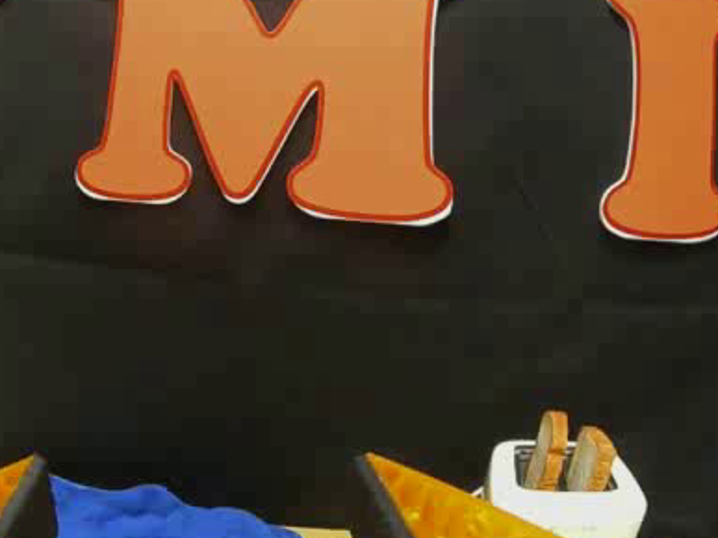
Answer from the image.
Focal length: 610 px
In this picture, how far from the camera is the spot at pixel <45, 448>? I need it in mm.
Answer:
about 601 mm
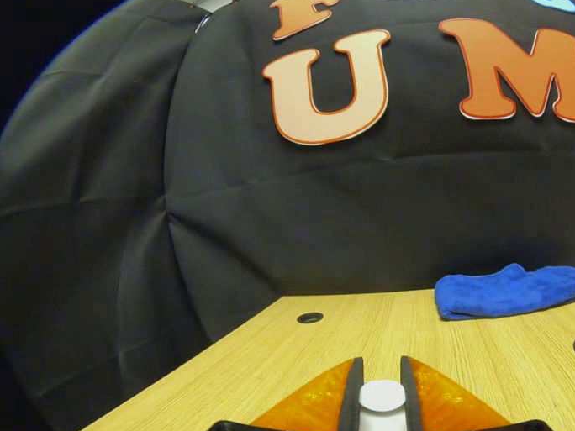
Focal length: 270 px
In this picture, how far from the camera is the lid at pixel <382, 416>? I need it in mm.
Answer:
about 76 mm
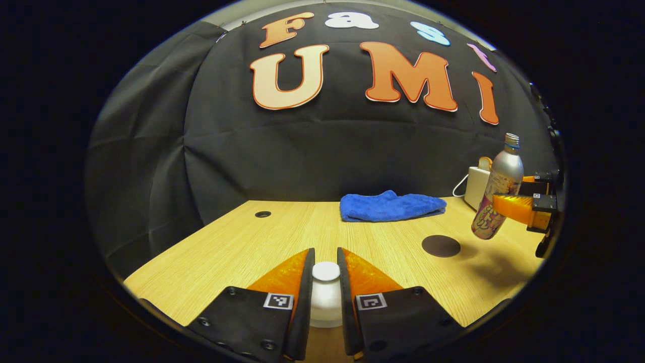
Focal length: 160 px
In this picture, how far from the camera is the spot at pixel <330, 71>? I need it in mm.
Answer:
about 443 mm
